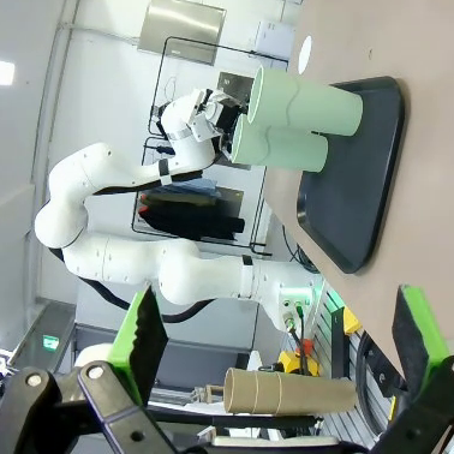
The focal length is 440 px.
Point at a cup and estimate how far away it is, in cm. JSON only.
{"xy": [286, 100], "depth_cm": 59.6}
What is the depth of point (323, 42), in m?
0.896
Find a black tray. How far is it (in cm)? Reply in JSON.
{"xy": [342, 201], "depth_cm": 63.7}
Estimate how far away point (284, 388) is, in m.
0.734
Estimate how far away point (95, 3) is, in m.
4.039
